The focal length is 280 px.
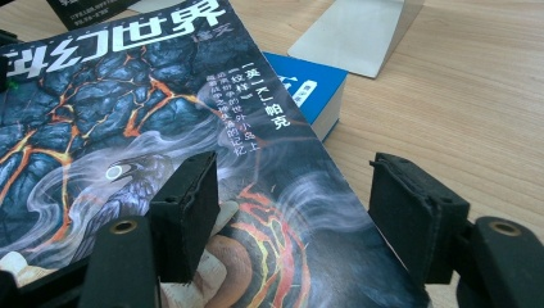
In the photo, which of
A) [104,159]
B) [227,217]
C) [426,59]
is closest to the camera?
[227,217]

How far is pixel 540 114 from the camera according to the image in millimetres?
180

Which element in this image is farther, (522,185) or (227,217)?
(522,185)

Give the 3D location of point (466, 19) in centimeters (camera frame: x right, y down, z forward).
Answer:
(18.1, -12.4, 25.7)

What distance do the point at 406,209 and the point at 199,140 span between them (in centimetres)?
8.2

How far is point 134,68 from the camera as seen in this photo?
0.571ft

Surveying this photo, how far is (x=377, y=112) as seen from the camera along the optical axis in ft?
0.650

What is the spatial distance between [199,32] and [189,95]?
0.230 feet

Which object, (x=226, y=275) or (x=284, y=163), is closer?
(x=226, y=275)

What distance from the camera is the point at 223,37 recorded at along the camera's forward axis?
0.184m

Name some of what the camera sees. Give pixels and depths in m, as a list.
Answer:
- blue book [308,82]: 0.164 m
- cover [128,109]: 0.146 m

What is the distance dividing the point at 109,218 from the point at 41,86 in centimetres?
13.4

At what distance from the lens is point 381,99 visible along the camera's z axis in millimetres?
205

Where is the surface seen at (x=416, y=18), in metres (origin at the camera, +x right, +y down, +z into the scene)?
(0.140, -0.131, 0.268)

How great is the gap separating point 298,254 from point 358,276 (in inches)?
0.67

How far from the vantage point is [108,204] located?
0.099 metres

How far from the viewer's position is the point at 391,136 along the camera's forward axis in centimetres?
18.3

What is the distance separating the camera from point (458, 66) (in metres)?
0.218
